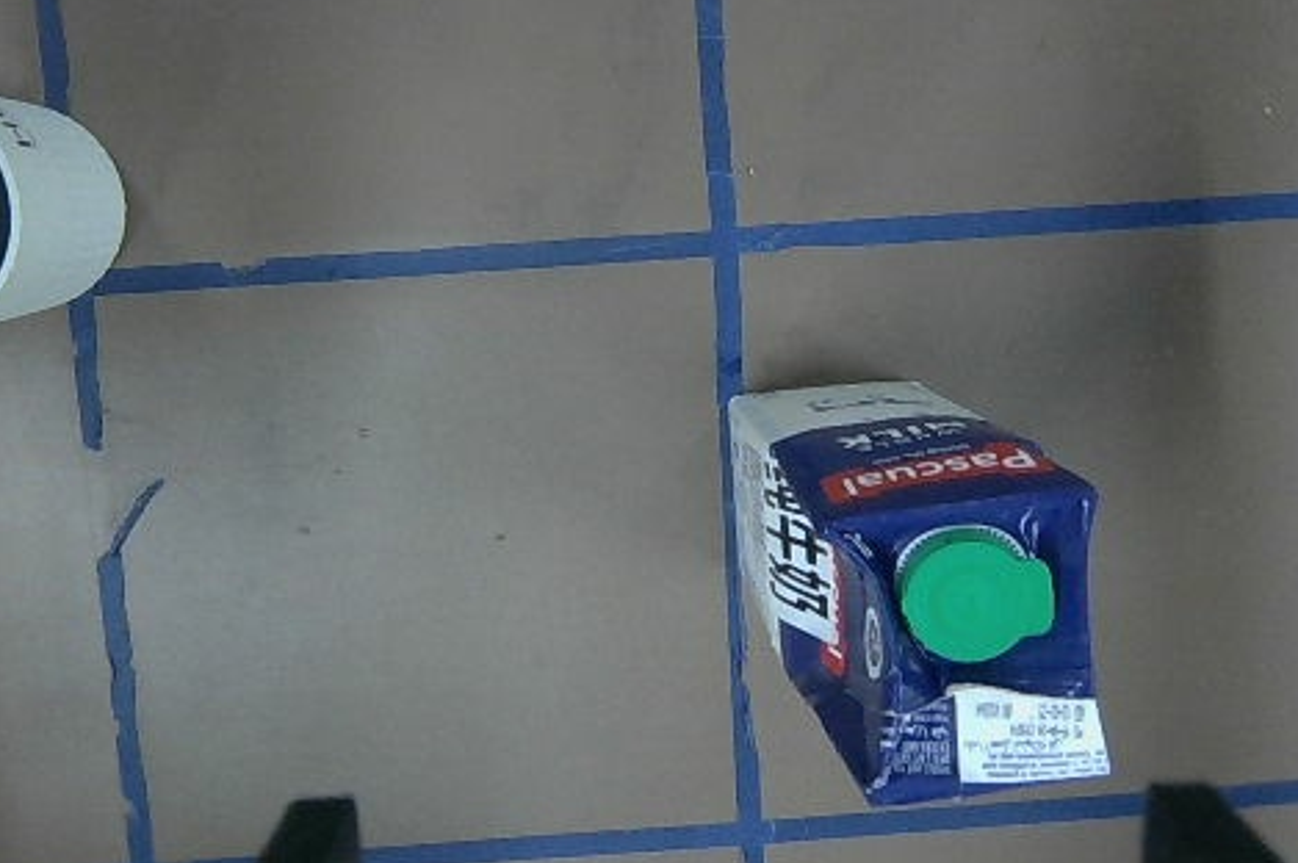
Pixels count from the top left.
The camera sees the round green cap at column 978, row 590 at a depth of 31 centimeters.
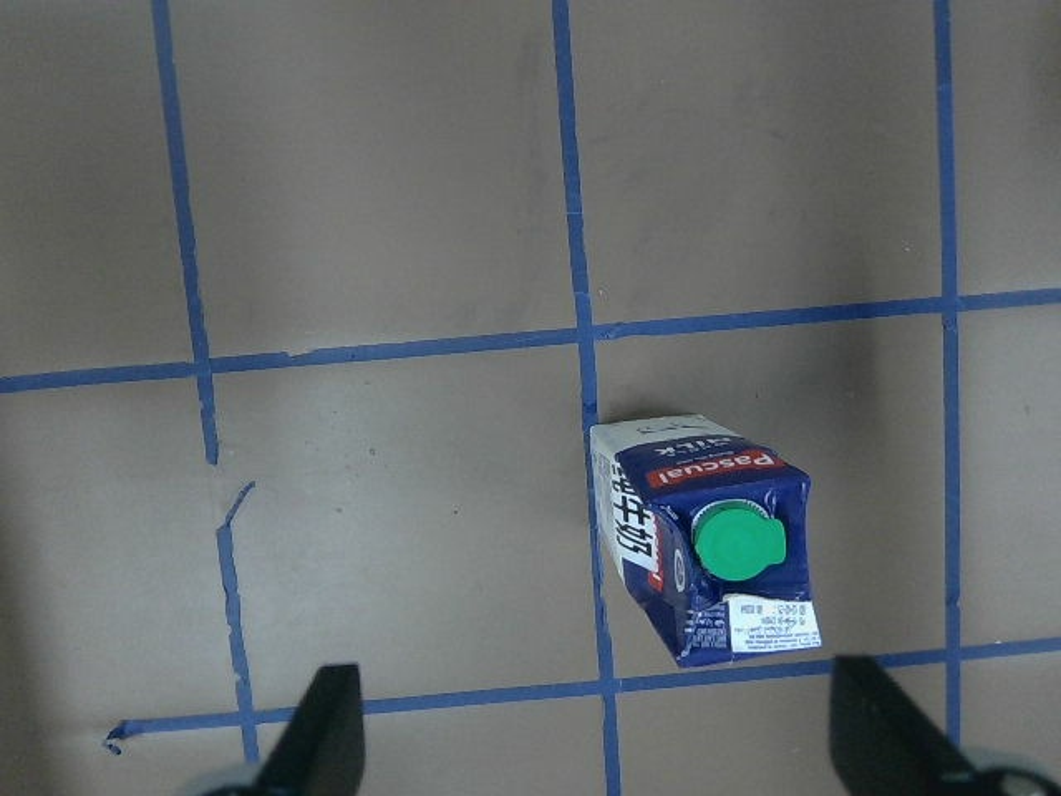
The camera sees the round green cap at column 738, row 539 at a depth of 31 centimeters.
